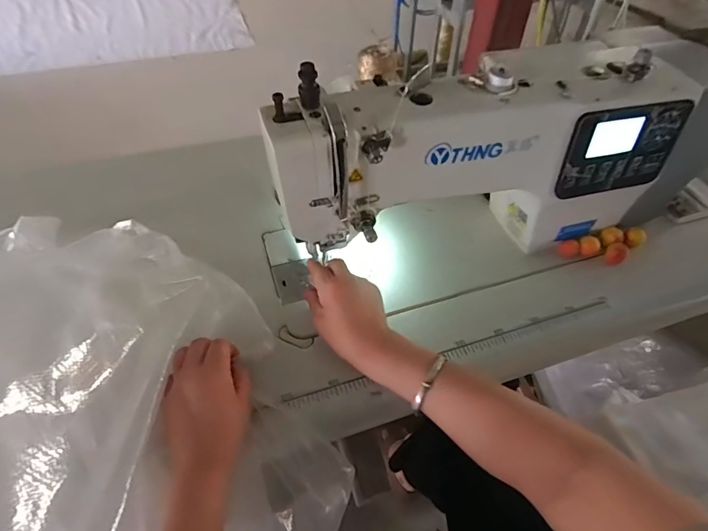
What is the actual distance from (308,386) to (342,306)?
9.3 cm

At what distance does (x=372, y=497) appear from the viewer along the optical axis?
99.0 centimetres

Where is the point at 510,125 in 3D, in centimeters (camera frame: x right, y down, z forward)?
(15.5, -13.8, 43.5)

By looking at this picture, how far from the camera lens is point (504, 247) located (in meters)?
0.61

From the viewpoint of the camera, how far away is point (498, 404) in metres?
0.39

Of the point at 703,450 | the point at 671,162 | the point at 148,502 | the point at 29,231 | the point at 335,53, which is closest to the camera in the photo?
the point at 148,502

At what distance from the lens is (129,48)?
2.34 metres

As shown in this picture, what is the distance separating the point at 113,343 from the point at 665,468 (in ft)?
2.59

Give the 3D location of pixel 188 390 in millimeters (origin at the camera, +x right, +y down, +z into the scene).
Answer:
(-150, 114, 414)

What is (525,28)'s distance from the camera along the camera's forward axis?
40.21 inches

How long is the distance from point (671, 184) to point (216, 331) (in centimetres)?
61.7

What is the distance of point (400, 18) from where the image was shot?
192.5 centimetres

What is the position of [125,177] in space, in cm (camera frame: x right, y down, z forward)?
(-31.0, -12.0, 63.0)

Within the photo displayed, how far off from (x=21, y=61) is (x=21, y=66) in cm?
4.0

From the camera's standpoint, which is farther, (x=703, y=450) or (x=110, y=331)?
(x=703, y=450)

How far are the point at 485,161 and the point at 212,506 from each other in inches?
15.70

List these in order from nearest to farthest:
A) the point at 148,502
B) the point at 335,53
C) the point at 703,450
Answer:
the point at 148,502
the point at 703,450
the point at 335,53

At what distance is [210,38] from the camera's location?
7.929 ft

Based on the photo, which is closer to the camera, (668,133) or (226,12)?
(668,133)

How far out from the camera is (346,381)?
480 millimetres

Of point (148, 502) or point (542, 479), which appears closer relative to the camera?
point (542, 479)

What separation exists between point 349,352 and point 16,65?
8.239ft

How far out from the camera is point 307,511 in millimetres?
415
